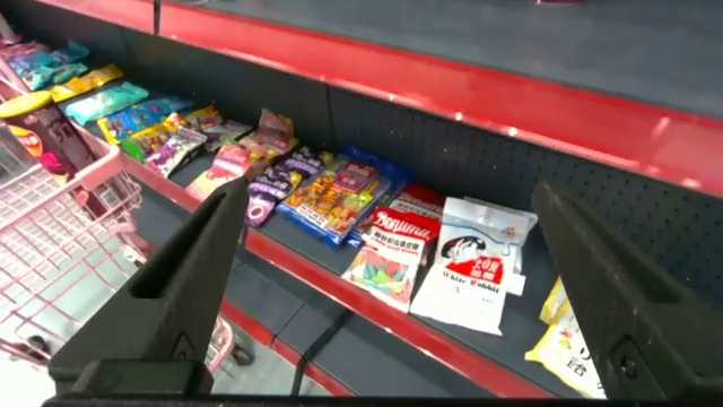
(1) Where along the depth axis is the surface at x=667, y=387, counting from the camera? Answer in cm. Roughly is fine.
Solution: approximately 7 cm
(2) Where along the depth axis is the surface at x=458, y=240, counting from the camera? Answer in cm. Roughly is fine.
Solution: approximately 64 cm
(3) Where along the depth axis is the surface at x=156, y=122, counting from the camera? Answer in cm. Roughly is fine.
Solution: approximately 102 cm
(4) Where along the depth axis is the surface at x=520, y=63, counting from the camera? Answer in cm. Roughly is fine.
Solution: approximately 28 cm
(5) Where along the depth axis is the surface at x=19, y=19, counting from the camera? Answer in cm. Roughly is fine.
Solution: approximately 153 cm
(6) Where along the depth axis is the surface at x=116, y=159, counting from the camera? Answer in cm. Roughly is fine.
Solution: approximately 58 cm
